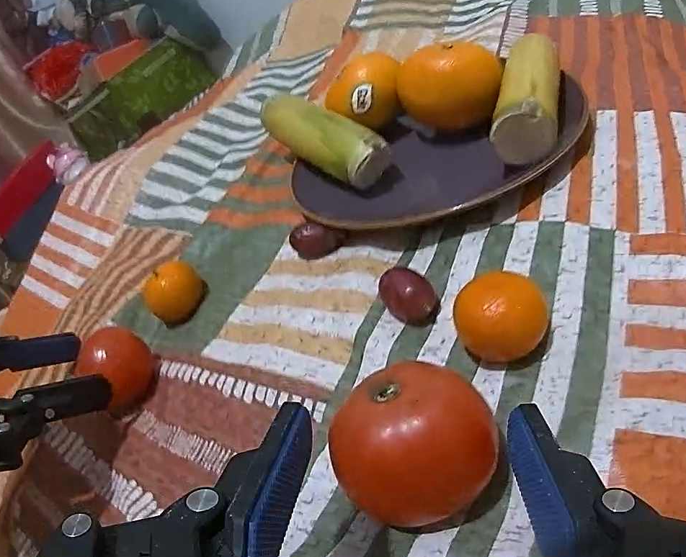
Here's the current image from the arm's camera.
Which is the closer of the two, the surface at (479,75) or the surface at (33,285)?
I'd say the surface at (479,75).
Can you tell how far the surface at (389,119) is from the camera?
I'd estimate 28.8 centimetres.
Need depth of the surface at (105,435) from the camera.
21.2 centimetres.
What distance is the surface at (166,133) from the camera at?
45.2 centimetres.
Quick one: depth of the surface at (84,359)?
Roughly 21.8 centimetres from the viewpoint.
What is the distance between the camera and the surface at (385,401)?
Close to 12.1 centimetres.
